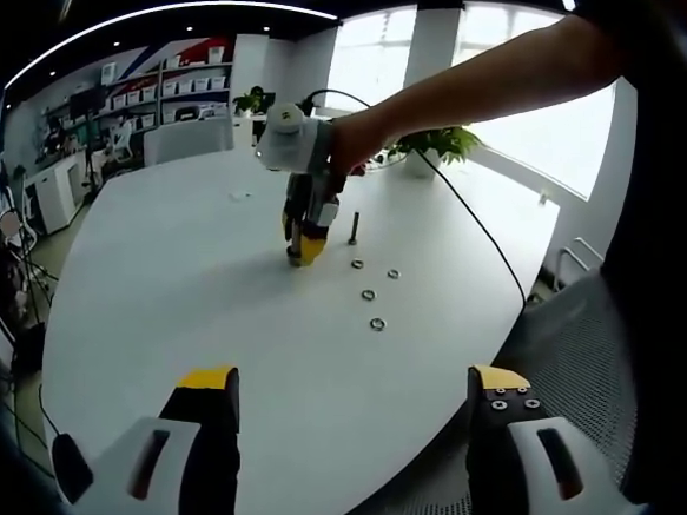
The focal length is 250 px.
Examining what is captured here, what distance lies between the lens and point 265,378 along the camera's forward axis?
21.5cm

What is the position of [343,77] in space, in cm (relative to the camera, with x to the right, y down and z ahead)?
(-0.9, -310.6, 347.5)

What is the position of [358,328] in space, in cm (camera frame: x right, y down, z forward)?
(1.8, 8.4, 28.7)

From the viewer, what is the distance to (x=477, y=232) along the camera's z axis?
0.566 meters

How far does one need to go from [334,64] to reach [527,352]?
490.4 cm

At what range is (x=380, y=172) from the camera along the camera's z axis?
0.872 metres

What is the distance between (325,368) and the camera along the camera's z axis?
237mm

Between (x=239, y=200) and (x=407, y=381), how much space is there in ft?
1.664

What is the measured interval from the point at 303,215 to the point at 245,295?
135 millimetres

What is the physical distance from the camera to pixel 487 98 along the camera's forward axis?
191mm

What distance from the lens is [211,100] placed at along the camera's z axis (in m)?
3.823

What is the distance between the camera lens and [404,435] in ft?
0.597

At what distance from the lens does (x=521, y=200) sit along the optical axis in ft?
3.390

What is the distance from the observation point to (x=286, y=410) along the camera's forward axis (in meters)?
0.192

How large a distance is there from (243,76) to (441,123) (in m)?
5.700

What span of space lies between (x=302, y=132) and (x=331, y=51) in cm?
488.8

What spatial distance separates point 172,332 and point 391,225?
17.60 inches

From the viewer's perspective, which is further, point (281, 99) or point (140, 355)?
point (281, 99)

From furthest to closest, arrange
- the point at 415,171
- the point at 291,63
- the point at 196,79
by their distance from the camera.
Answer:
the point at 291,63 > the point at 196,79 > the point at 415,171

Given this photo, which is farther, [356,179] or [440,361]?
[356,179]

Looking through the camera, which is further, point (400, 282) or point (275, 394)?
point (400, 282)

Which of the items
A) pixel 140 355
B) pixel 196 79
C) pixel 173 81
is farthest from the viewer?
pixel 196 79

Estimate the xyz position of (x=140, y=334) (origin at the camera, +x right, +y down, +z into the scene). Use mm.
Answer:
(-247, 91, 217)
